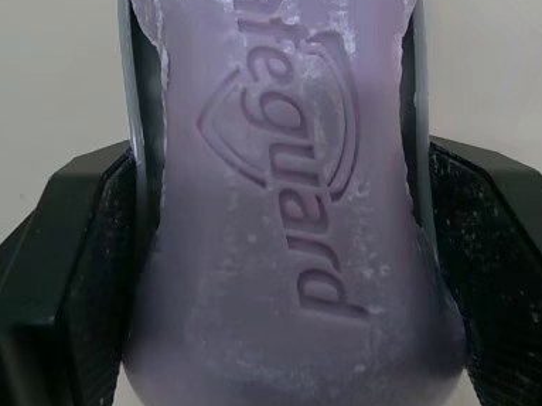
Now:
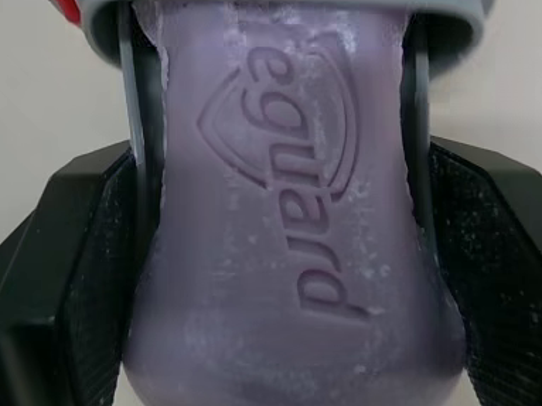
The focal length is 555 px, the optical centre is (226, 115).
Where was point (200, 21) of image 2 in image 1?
moved
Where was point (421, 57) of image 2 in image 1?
on the gripper
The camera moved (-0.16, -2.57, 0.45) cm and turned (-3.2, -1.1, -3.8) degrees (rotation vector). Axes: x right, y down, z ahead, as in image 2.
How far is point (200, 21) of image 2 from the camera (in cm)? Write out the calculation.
Match in image 1: it moved, so can't triangulate
Estimated depth ≈ 7.9 cm
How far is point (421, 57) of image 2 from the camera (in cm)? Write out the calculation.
Match in image 1: it moves with the camera, so can't triangulate
Estimated depth ≈ 8.6 cm
